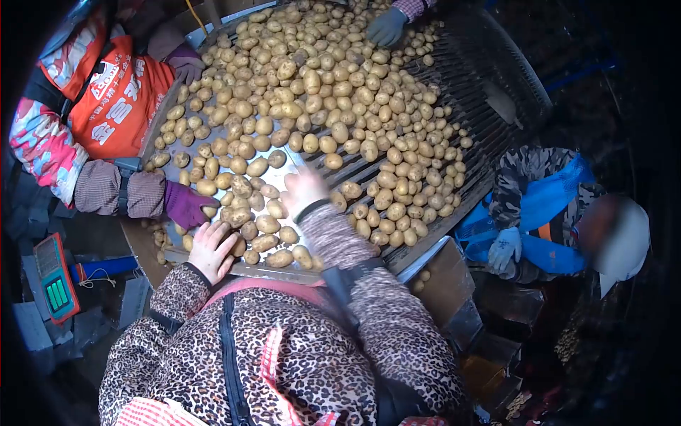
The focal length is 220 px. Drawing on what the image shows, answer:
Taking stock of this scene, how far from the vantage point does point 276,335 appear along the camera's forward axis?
7.17 inches

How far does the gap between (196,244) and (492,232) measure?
88.5 centimetres

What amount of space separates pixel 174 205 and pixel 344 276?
1.271ft

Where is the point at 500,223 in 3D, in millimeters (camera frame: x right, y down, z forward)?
(494, 23, 517)

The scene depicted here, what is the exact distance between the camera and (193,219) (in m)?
0.424

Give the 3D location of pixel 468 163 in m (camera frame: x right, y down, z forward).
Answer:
(0.486, -0.188, 0.671)

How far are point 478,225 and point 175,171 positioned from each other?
99.4cm

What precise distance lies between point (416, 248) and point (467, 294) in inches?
11.23

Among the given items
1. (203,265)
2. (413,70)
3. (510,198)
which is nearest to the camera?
(203,265)

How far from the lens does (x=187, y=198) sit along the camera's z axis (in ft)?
1.308

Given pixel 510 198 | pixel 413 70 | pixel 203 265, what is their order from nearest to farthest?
pixel 203 265, pixel 510 198, pixel 413 70

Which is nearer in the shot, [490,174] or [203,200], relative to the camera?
[203,200]

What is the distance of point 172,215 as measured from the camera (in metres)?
0.389

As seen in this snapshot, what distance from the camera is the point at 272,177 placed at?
52.9 centimetres

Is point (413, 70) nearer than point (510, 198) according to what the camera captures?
No

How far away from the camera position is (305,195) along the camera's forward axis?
42.2cm

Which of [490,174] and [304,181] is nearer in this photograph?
[304,181]

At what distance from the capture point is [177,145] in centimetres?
47.0

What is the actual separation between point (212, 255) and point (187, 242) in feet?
0.387

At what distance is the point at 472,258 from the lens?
2.410ft

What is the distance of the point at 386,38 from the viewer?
1.616ft

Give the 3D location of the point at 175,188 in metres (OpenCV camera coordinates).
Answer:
(-0.350, -0.060, 0.382)

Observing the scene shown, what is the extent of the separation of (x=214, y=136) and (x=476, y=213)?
880mm
